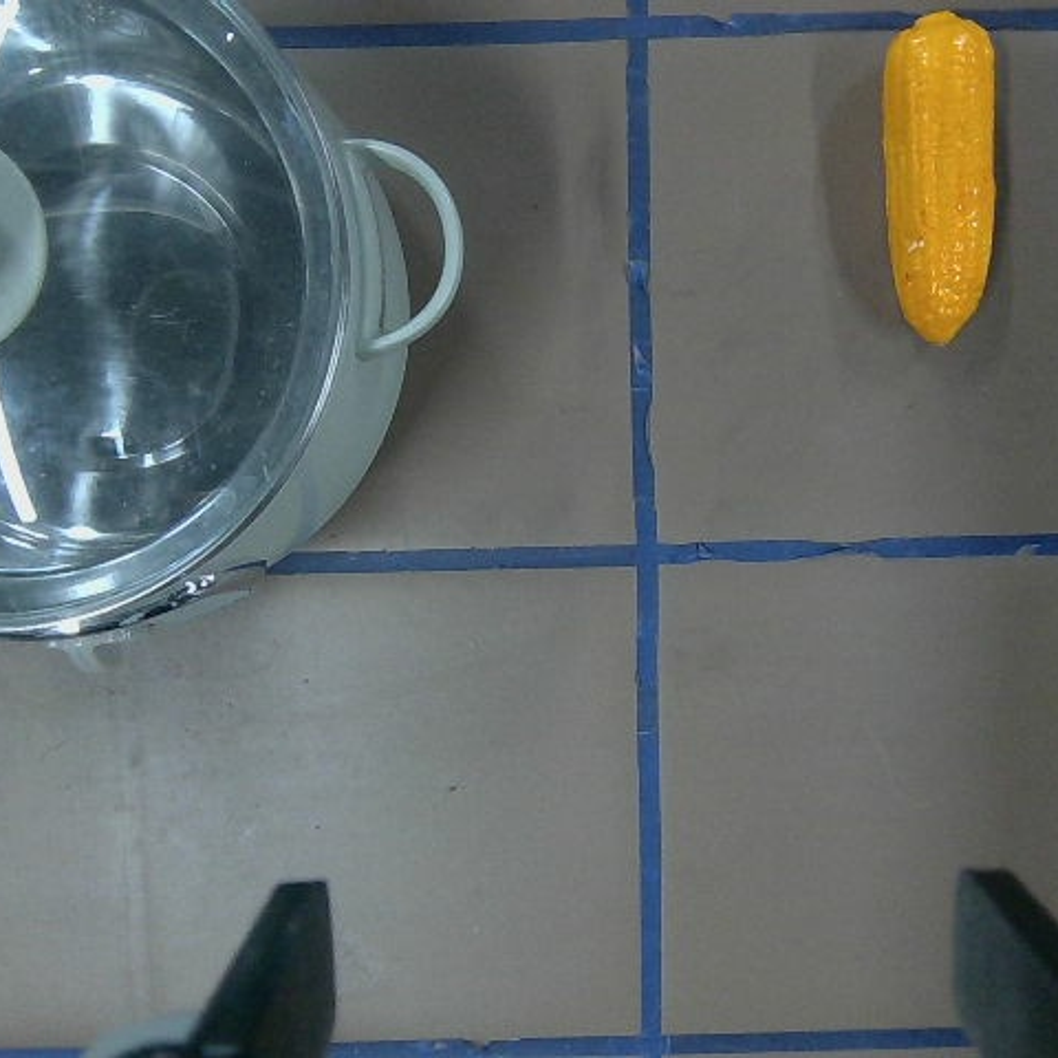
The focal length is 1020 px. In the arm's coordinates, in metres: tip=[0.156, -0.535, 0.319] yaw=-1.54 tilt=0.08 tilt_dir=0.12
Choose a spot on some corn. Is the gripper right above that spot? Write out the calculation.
Corn: pixel (940, 179)
Where the gripper would land: (594, 645)
Offset right in the picture ≈ 0.147 m
Offset up in the picture ≈ 0.200 m
Picture right, in the arm's axes = (cos(yaw), sin(yaw)) = (cos(-1.54), sin(-1.54)) = (0.031, -1.000)
Picture up, in the arm's axes = (-sin(yaw), cos(yaw)) = (1.000, 0.031)
Move = offset right * picture right + offset up * picture up = 0.147 * (0.031, -1.000) + 0.200 * (1.000, 0.031) = (0.205, -0.141) m
Target = tip + move = (0.156, -0.535) + (0.205, -0.141) = (0.361, -0.676) m
Distance to move = sqrt(0.205^2 + (-0.141)^2) = 0.249 m
Lined up (within 0.02 m)? 0.249 >= 0.02, so no
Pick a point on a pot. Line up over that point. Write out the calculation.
Pot: pixel (360, 419)
Where the gripper would land: (594, 645)
Offset right in the picture ≈ -0.088 m
Offset up in the picture ≈ 0.098 m
Picture right, in the arm's axes = (cos(yaw), sin(yaw)) = (cos(-1.54), sin(-1.54)) = (0.031, -1.000)
Picture up, in the arm's axes = (-sin(yaw), cos(yaw)) = (1.000, 0.031)
Move = offset right * picture right + offset up * picture up = -0.088 * (0.031, -1.000) + 0.098 * (1.000, 0.031) = (0.095, 0.091) m
Target = tip + move = (0.156, -0.535) + (0.095, 0.091) = (0.251, -0.444) m
Distance to move = sqrt(0.095^2 + 0.091^2) = 0.132 m
Lined up to begin with (within 0.02 m)? 0.132 >= 0.02, so no
